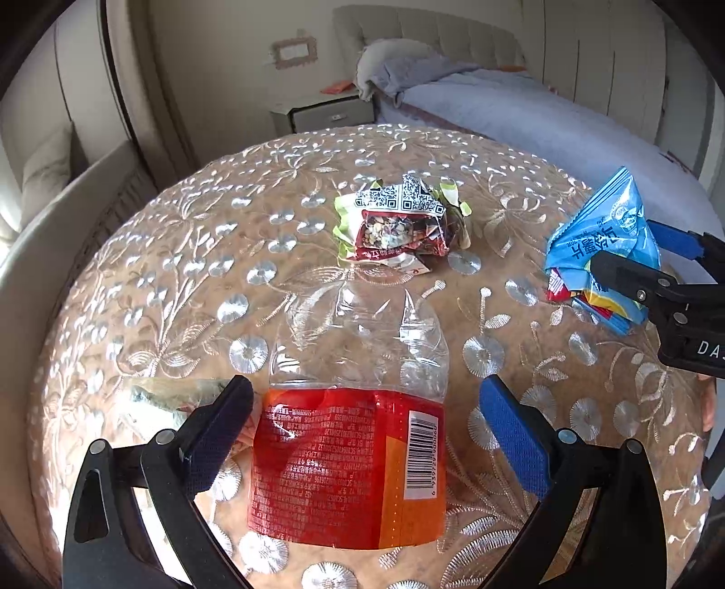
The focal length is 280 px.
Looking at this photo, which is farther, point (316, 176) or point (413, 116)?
point (413, 116)

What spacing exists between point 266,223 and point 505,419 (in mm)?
231

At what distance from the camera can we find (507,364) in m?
0.131

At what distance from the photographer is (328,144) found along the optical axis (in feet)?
1.159

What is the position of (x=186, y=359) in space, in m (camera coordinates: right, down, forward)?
(-0.113, 0.035, 0.149)

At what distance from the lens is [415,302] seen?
0.163 meters

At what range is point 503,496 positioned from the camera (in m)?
0.090

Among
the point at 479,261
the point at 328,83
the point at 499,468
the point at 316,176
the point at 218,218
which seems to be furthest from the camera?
the point at 328,83

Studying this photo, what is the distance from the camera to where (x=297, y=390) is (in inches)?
3.68

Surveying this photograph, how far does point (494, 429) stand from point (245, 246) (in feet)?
0.705

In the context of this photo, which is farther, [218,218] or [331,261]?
[218,218]

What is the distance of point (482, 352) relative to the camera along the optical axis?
0.451ft

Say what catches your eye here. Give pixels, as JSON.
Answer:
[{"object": "crushed clear bottle", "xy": [349, 434]}]

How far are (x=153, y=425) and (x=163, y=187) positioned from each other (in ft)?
4.162

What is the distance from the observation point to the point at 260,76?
110.2cm

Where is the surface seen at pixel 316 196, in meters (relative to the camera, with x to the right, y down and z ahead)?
(-0.046, -0.103, 0.252)

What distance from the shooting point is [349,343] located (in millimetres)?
149

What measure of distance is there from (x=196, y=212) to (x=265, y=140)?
1486mm
